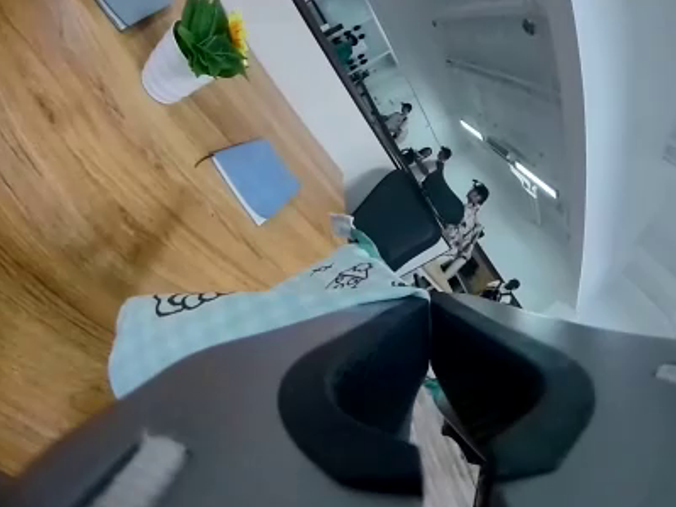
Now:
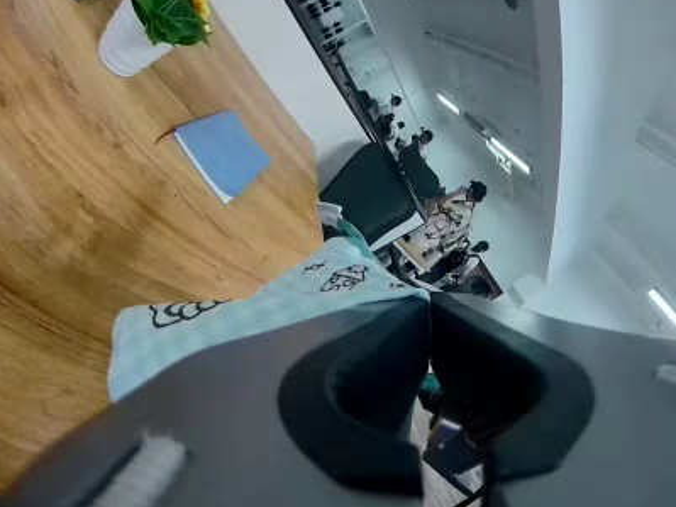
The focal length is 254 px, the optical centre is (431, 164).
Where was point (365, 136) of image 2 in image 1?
[390, 163]
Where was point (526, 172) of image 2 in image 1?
[552, 196]
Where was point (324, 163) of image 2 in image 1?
[351, 189]
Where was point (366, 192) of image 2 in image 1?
[392, 218]
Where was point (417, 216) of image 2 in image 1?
[442, 242]
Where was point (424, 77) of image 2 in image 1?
[446, 104]
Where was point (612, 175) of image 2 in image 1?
[640, 196]
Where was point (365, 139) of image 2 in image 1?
[390, 166]
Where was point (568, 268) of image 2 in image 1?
[598, 294]
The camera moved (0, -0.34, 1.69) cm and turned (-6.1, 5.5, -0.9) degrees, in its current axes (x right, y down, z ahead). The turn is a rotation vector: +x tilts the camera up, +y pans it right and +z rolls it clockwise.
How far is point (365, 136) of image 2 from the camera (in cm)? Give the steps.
In image 1: (390, 163)
Lens distortion: small
With the camera's turn undone = (390, 163) rotated by (6.1, -5.5, 0.9) degrees = (364, 135)
Parallax in x = 364 − 365 = -1 px, too small to triangulate
Estimated depth ≈ 105.9 cm
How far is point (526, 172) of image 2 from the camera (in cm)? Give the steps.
In image 1: (552, 196)
Lens distortion: small
With the camera's turn undone = (552, 196) rotated by (6.1, -5.5, 0.9) degrees = (522, 170)
Parallax in x = 522 − 526 = -4 px, too small to triangulate
Estimated depth ≈ 433.7 cm
